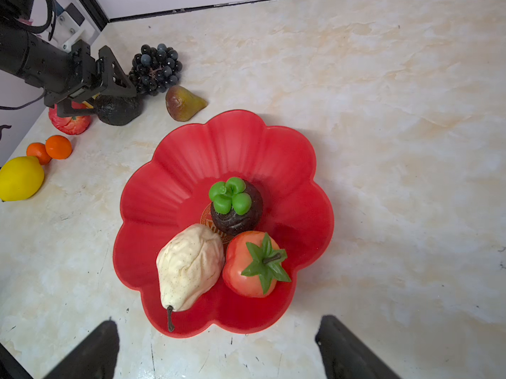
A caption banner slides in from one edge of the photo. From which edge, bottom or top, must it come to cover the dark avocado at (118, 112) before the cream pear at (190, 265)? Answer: Top.
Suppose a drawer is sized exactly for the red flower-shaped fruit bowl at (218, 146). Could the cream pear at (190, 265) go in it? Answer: Yes.
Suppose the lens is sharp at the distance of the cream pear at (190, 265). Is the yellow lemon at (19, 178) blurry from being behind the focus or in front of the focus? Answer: Behind the focus.
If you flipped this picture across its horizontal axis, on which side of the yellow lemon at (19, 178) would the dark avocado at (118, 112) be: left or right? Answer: Right.
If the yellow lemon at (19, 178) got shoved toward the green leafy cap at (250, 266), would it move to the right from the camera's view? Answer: Yes.
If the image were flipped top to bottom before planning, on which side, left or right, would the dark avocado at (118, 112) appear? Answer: Left.
